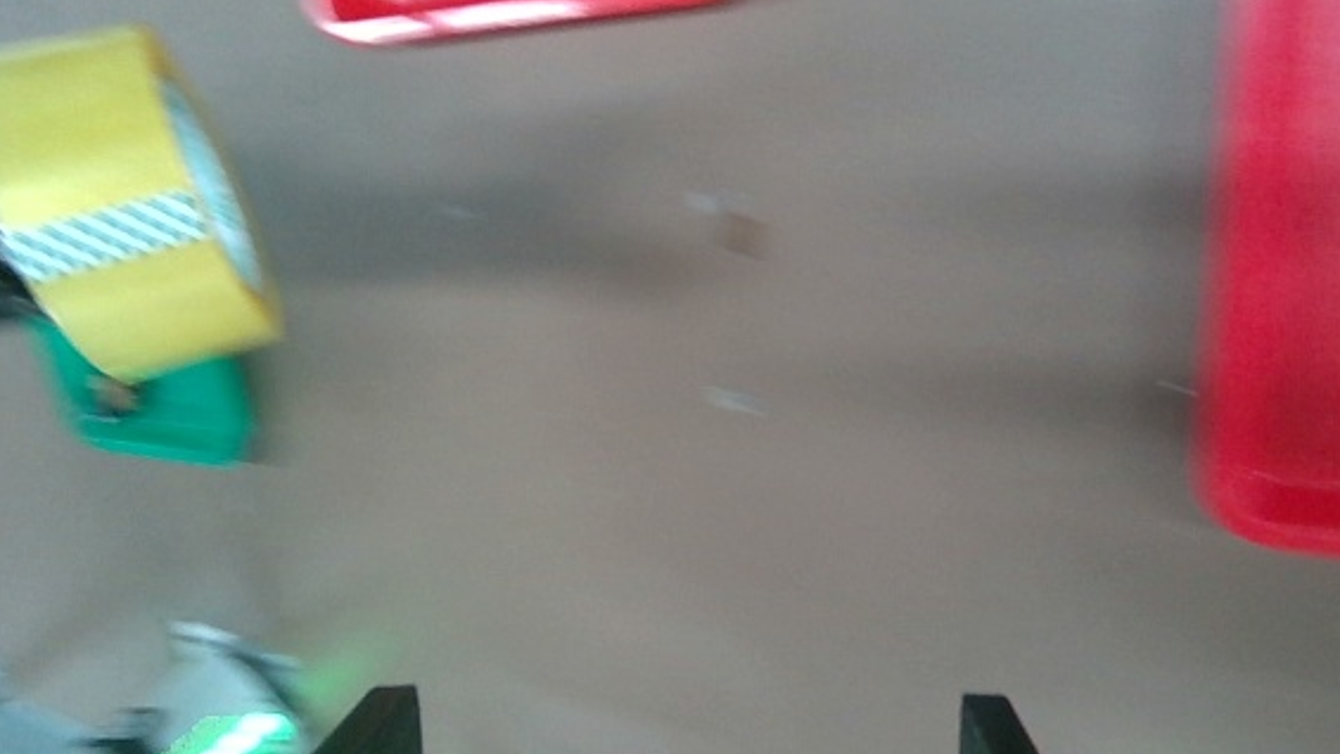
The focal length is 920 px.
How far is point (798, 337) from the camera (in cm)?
57.2
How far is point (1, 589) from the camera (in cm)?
127.1
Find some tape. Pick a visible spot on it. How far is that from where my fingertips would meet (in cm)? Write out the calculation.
Where the fingertips would meet: pixel (699, 712), depth ≈ 16.4 cm
Tape: pixel (124, 226), depth ≈ 34.2 cm
Ahead = object depth − fingertip depth = 34.2 − 16.4 = 17.8 cm
Right of the fingertips ≈ -22.8 cm
Down from the fingertips ≈ -11.7 cm
Total distance = √(ahead² + right² + down²) = √(17.8² + (-22.8)² + (-11.7)²) = 31.2 cm
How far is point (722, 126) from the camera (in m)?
0.545
